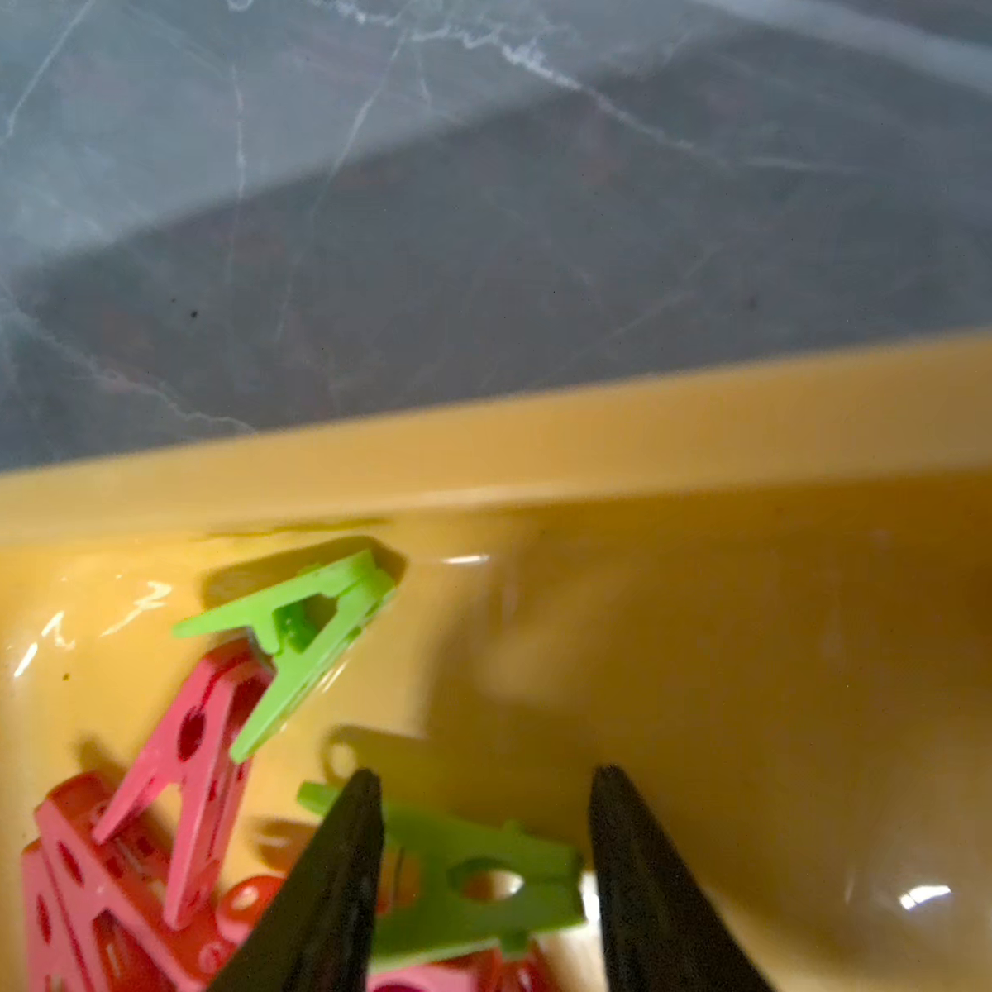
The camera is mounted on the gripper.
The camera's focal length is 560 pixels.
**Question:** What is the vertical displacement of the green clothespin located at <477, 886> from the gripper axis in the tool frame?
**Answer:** down by 1.8 cm

